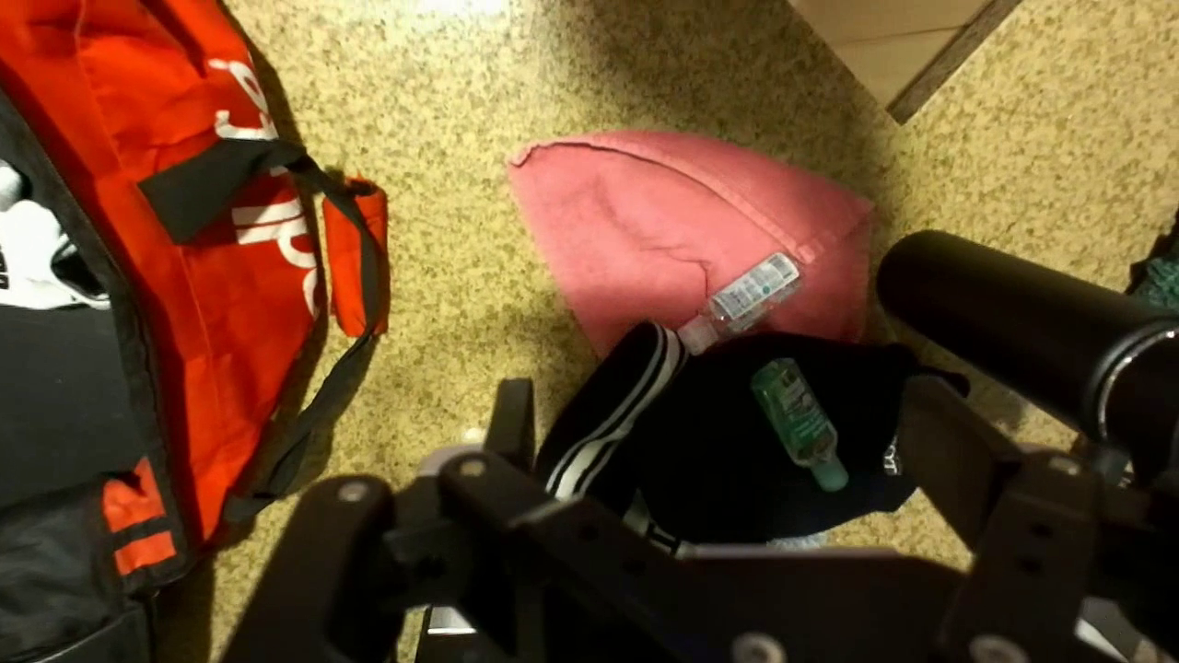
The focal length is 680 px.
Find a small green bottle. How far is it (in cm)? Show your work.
Location: (794, 415)
Edges: (780, 440), (825, 413)
Size in pixels = √((825 - 780)² + (440 - 413)²) = 52 px
Actual size ≈ 3.9 cm
Distance = focal length × actual size / size in pixels = 680 × 3.9 / 52 = 51.0 cm
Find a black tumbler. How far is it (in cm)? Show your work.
Location: (1022, 326)
Edges: (1019, 395), (1094, 284)
Size in pixels = √((1094 - 1019)² + (395 - 284)²) = 134 px
Actual size ≈ 7.1 cm
Distance = focal length × actual size / size in pixels = 680 × 7.1 / 134 = 36.0 cm
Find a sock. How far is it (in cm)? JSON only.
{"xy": [34, 250], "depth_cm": 41.9}
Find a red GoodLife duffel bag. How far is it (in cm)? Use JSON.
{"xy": [225, 372], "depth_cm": 40.3}
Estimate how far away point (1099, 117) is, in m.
0.499
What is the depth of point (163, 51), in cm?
33.4
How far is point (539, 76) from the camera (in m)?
0.456
